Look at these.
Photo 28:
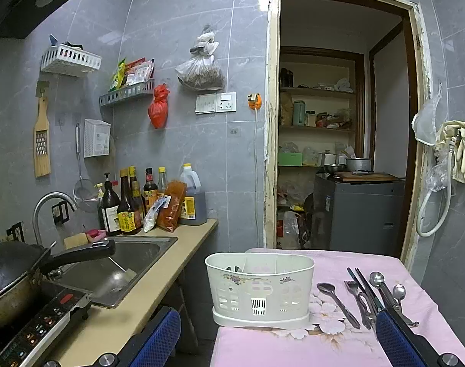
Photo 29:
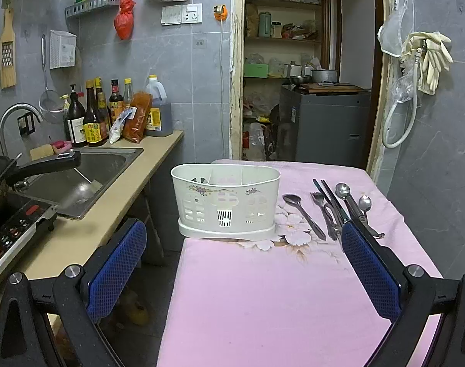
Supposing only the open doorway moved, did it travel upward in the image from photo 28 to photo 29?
Yes.

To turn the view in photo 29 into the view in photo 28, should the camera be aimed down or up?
Up.

